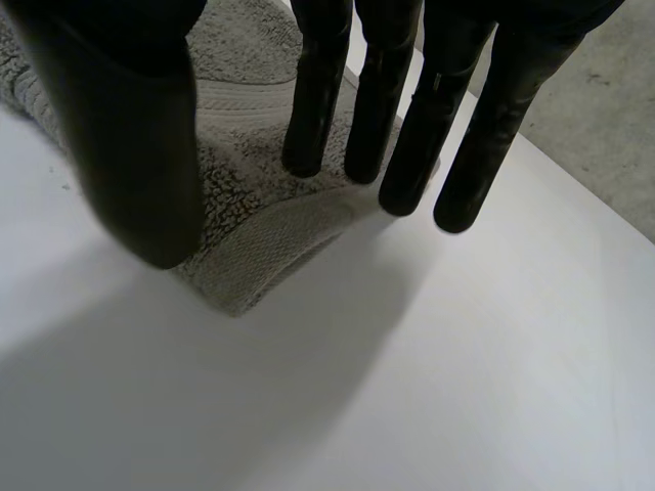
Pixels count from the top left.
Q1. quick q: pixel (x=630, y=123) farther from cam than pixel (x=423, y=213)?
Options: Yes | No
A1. Yes

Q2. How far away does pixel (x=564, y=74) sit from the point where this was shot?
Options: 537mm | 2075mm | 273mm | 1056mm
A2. 537mm

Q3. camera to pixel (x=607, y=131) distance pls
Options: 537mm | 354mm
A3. 537mm

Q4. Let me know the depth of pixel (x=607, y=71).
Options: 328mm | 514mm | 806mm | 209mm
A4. 514mm

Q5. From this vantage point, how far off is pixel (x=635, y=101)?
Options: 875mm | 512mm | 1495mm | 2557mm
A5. 512mm

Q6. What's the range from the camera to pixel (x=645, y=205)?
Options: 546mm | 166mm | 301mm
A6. 546mm

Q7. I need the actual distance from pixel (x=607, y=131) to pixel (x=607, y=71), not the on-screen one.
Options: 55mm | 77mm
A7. 77mm

